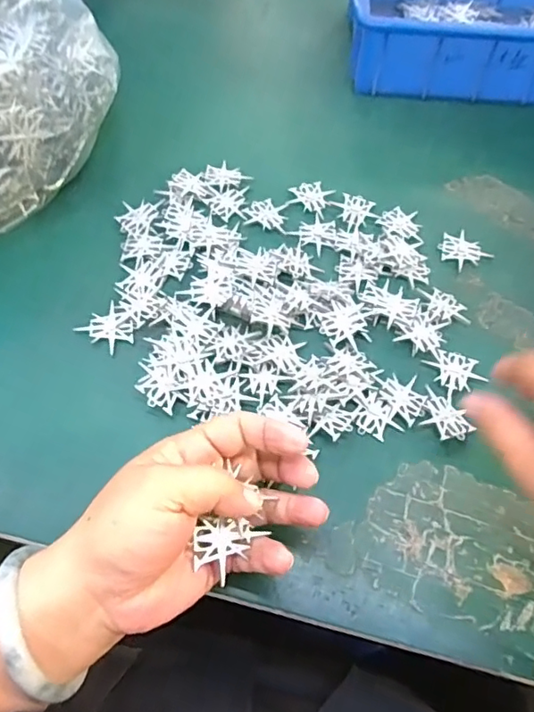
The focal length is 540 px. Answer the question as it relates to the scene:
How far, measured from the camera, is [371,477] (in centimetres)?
32.6

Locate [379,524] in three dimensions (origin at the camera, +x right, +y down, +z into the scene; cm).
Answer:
(6.5, 9.8, 31.3)

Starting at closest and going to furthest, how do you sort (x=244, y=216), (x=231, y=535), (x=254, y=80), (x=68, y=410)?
(x=231, y=535), (x=68, y=410), (x=244, y=216), (x=254, y=80)

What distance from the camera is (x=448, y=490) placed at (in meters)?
0.324

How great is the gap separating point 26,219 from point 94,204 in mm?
52

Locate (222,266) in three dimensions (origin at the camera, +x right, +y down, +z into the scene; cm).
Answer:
(-3.2, -6.5, 38.8)

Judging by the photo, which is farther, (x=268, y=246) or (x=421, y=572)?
(x=268, y=246)

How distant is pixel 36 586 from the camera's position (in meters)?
0.230

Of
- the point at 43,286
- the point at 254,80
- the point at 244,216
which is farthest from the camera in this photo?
the point at 254,80

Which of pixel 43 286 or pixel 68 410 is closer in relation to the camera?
pixel 68 410

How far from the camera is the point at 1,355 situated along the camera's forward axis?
0.356 meters

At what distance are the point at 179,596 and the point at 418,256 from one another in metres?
0.287

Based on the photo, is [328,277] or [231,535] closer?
[231,535]

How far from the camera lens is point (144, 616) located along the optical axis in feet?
0.776

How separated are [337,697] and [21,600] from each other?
0.164m

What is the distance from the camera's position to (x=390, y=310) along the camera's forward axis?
0.372 m

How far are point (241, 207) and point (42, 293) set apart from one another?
6.43 inches

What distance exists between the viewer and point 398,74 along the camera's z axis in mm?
478

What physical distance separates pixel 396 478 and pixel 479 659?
10.1cm

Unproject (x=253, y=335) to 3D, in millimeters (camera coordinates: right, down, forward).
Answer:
(-9, -14, 362)

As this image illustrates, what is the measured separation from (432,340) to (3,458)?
28.3 cm

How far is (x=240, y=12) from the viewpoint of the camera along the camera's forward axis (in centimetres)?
57.9

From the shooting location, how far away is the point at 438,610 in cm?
29.2
